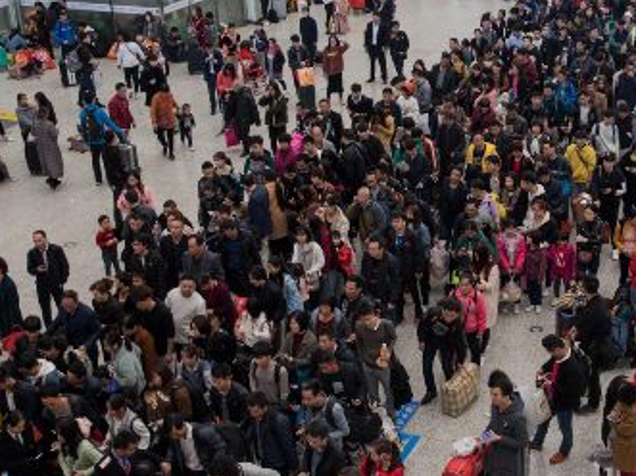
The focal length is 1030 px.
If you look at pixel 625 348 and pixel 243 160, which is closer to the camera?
pixel 625 348

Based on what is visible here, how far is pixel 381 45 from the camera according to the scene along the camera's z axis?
19324 millimetres

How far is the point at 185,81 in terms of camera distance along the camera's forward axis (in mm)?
20814

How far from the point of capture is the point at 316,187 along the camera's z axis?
38.3 ft

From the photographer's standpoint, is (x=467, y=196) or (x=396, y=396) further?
(x=467, y=196)

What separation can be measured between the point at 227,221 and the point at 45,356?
2499 millimetres

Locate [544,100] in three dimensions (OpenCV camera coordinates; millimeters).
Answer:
(3326, -2019, 14797)

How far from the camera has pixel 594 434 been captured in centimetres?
935

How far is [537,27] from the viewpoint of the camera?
18.9 m

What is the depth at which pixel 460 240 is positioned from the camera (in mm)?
10751

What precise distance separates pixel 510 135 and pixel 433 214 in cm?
190

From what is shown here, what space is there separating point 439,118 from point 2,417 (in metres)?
7.40

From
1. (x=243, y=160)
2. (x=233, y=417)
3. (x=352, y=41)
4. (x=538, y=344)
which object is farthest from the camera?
(x=352, y=41)

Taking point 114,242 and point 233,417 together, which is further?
point 114,242

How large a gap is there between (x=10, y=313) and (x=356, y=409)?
14.1 ft

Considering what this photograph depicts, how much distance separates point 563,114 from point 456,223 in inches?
168

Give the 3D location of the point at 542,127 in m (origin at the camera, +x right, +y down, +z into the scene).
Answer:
(3.02, -1.49, 13.58)

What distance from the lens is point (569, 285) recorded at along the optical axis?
1125 cm

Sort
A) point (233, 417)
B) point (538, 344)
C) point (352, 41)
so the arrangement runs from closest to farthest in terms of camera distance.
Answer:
point (233, 417)
point (538, 344)
point (352, 41)

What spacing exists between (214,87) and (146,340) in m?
9.32

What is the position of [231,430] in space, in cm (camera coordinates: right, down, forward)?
(-65, 147, 806)

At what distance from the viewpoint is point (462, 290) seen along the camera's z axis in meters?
9.90

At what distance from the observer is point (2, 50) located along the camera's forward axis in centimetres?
2206
